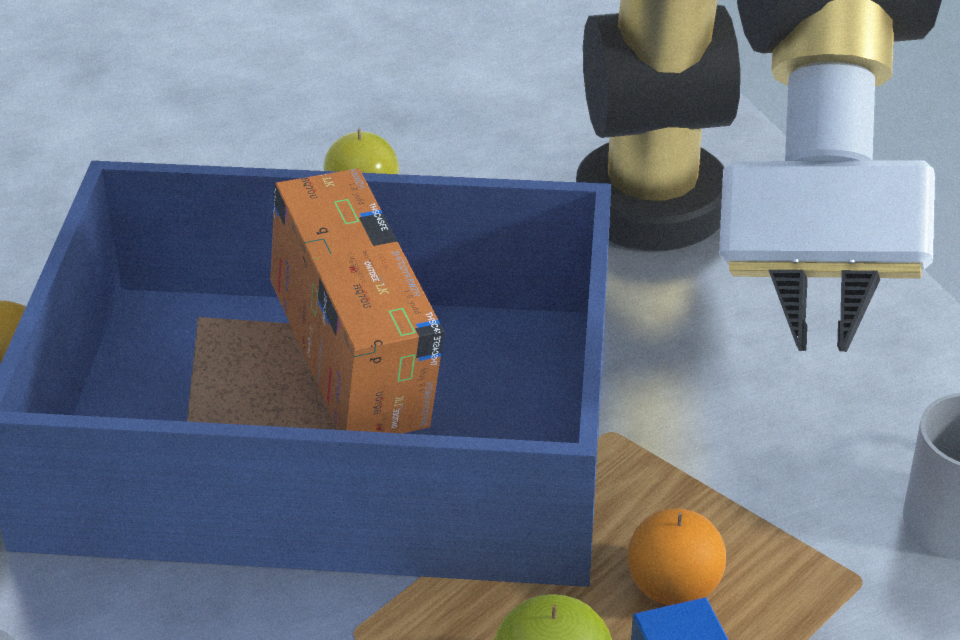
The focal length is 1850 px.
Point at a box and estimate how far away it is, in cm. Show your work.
Pixel: (354, 304)
Endpoints: (300, 178), (413, 430)
Span in pixels = √((413 − 300)² + (430 − 178)²) = 276 px
Physical span ≈ 18.8 cm
Depth = focal length × physical span / span in pixels = 1850 × 18.8 / 276 = 126.0 cm
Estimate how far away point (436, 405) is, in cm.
137.5
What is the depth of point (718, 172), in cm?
155.5
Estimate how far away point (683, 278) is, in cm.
149.9
